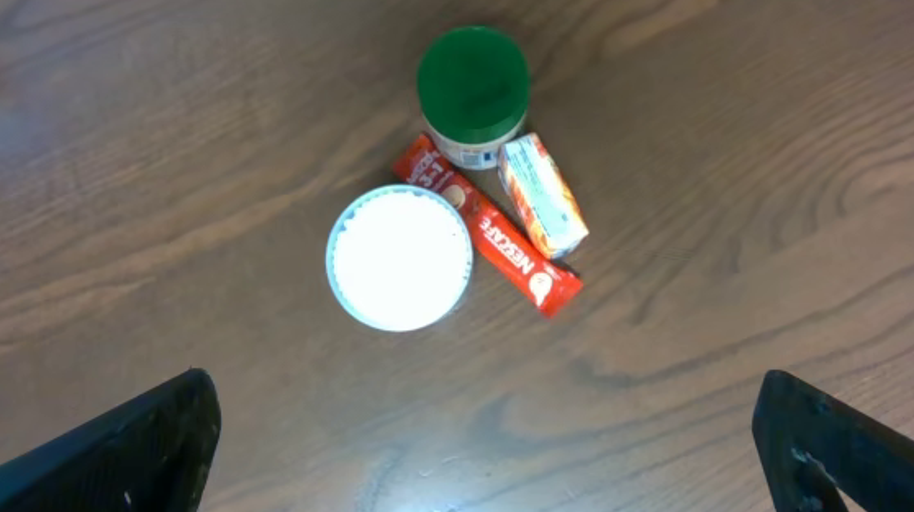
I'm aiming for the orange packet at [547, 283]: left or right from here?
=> right
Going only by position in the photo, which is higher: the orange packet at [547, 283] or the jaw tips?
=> the orange packet at [547, 283]
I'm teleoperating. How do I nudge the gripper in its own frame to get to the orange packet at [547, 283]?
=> 4.3 cm to the right, 11.0 cm down and 23.3 cm forward
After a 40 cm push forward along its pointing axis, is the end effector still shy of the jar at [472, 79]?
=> no
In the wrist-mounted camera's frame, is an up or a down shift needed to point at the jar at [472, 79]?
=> up
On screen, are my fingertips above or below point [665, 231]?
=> below
